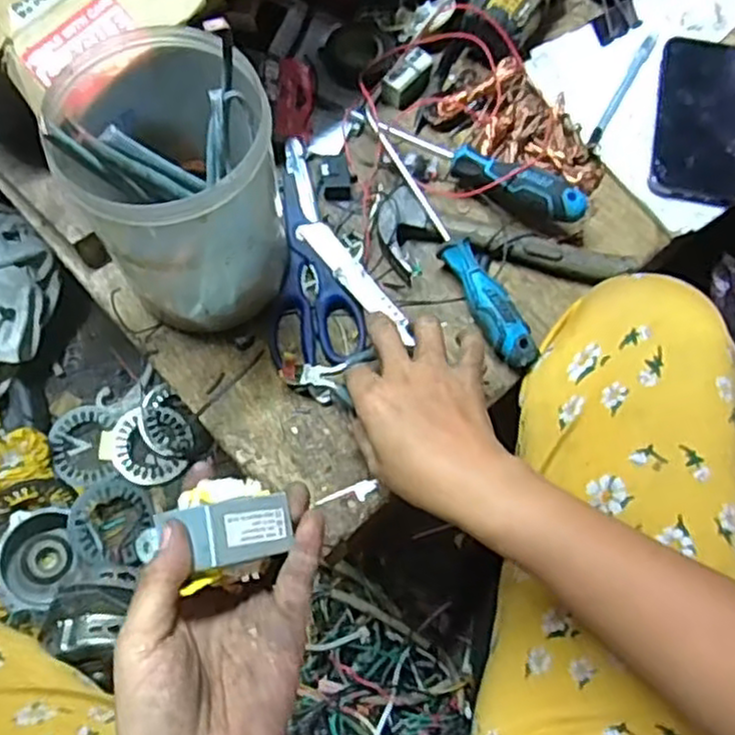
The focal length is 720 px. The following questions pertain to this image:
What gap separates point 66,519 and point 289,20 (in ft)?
1.850

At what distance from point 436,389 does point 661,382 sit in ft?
0.488

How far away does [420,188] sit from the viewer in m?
0.591

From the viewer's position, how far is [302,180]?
0.601 m

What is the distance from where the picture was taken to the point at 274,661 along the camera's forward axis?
325mm

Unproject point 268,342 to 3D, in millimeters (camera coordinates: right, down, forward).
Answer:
(-77, -19, 562)

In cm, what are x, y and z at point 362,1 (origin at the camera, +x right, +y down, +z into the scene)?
(-0.4, -33.1, 64.5)

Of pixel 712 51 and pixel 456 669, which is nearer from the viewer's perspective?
pixel 712 51

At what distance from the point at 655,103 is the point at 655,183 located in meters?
0.083

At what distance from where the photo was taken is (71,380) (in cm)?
90.0

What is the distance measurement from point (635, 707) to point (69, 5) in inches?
23.28

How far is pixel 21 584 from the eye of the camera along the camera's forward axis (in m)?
0.765

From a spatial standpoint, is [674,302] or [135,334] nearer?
[674,302]

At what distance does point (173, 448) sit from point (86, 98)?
18.86 inches

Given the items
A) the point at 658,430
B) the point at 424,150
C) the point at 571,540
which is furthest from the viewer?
the point at 424,150

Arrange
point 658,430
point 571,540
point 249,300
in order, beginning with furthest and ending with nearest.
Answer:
point 249,300, point 658,430, point 571,540

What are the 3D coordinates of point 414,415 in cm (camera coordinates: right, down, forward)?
(2.8, 2.9, 44.2)

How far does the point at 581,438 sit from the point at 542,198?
191 millimetres

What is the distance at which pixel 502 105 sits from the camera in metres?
0.626

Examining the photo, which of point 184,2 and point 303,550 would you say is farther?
point 184,2

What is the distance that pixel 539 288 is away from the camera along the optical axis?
0.586 m

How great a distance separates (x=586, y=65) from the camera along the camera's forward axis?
647 mm

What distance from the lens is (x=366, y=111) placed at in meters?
0.608
